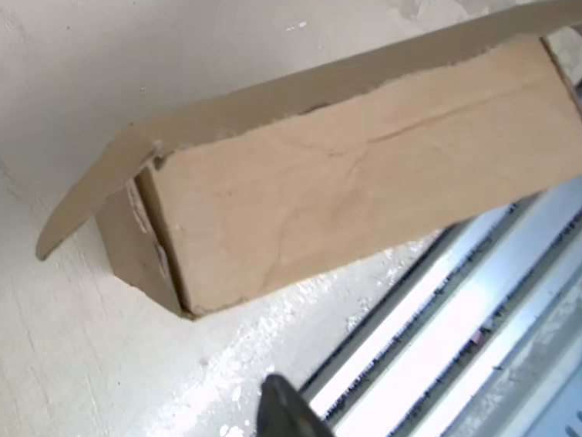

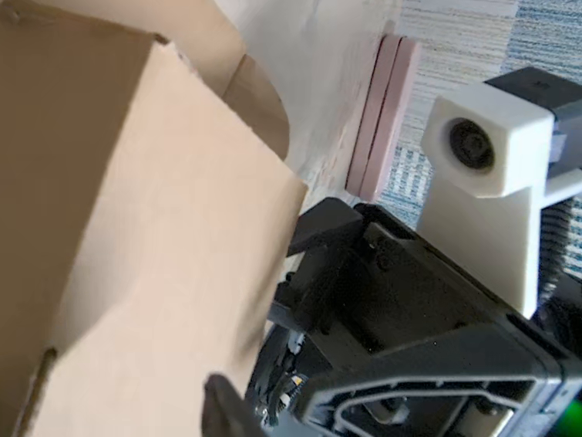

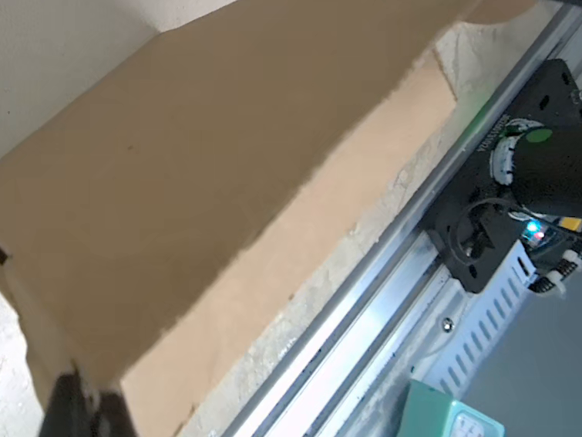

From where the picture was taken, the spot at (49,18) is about 0.243 meters away.
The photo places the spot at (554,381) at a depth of 0.559 meters.
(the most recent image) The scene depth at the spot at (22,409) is 0.261 meters.
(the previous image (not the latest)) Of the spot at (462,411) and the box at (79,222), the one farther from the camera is the spot at (462,411).
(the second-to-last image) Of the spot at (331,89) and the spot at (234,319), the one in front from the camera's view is the spot at (234,319).
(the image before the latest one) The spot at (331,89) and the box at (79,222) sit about 0.384 meters from each other.
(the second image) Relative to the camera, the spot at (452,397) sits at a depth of 0.237 meters.
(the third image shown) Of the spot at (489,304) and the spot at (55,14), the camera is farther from the spot at (489,304).
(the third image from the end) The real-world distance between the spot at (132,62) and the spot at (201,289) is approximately 0.193 meters.
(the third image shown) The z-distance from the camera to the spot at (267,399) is 0.372 meters.
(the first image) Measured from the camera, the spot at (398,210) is 0.189 meters away.
